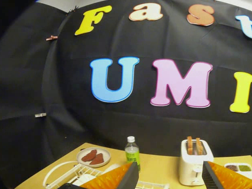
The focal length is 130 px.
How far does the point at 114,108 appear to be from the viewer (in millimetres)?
802

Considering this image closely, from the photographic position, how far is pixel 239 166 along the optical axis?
0.380 m

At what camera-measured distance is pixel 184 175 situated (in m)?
0.368

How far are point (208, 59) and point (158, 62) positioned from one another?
300 millimetres

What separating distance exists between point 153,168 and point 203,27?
1.026 metres

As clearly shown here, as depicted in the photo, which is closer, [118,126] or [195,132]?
[195,132]

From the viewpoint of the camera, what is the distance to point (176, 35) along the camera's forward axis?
712 millimetres

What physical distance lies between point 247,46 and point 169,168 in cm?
104.4

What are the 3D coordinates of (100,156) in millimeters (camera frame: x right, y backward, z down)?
(-167, -643, 368)

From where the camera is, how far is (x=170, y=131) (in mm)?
706

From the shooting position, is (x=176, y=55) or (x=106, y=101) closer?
(x=176, y=55)

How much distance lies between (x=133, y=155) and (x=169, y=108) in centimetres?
36.8

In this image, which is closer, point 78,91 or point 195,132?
point 195,132

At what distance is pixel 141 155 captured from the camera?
2.227ft

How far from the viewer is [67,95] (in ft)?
2.990

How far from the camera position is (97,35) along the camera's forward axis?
2.809 ft

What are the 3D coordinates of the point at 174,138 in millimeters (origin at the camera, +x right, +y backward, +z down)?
(278, -698, 301)
